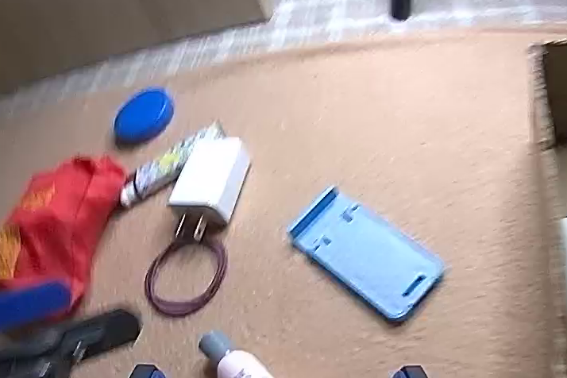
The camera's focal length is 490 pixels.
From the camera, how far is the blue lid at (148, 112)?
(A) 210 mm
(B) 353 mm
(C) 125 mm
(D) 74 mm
(B)
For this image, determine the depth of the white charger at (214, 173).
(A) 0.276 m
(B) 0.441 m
(A)
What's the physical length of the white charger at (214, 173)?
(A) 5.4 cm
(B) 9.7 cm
(A)
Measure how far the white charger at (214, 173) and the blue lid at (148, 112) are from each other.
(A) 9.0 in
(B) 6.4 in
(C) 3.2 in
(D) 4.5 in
(D)
